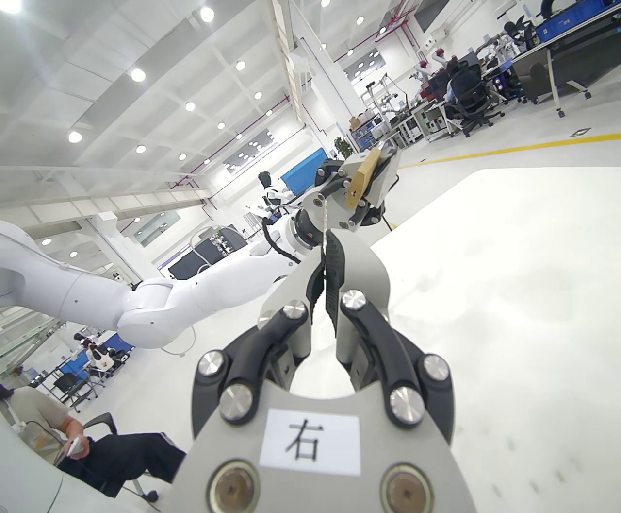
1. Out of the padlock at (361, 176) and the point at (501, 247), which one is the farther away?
the point at (501, 247)
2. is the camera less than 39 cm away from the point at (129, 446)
no
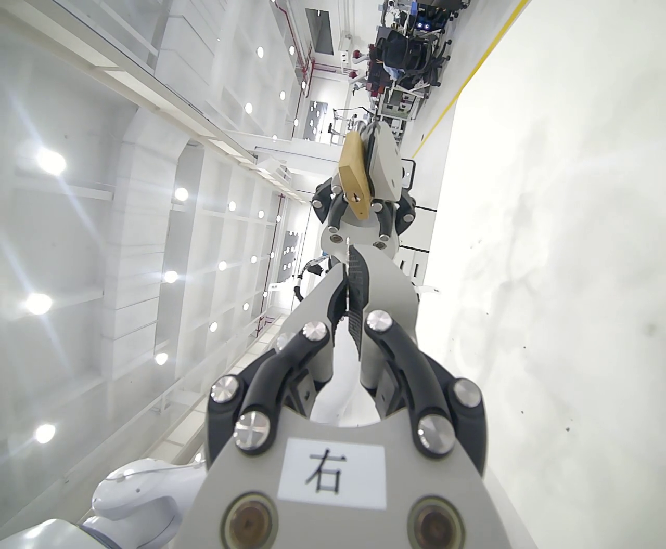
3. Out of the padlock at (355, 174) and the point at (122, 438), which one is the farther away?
the point at (122, 438)
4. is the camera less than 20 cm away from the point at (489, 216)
no
